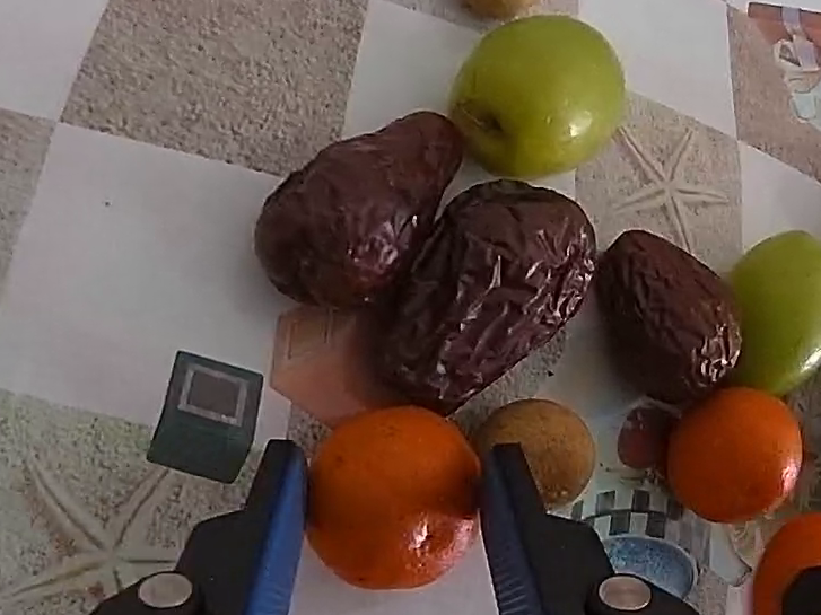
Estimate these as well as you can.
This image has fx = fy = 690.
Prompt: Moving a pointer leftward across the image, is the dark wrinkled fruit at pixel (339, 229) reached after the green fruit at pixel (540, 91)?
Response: yes

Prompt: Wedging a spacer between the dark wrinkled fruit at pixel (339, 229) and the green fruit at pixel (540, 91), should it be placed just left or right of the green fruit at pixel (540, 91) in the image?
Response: left

